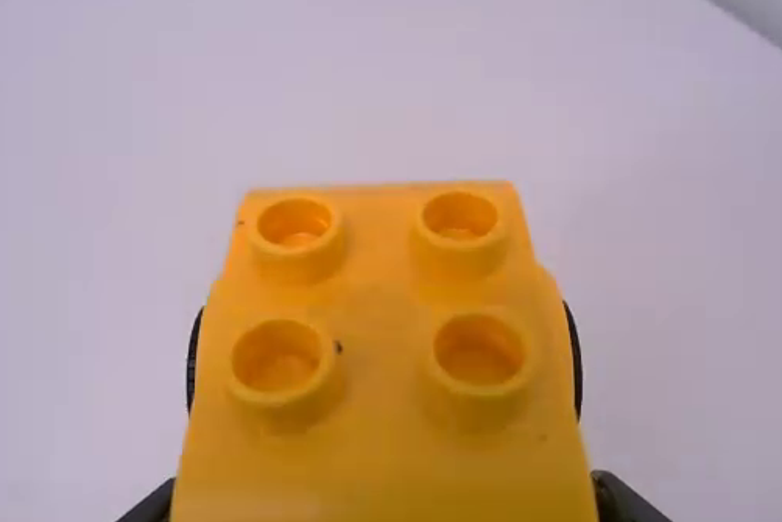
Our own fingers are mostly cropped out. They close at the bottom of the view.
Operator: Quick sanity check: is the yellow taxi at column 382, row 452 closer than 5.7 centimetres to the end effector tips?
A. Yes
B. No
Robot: A
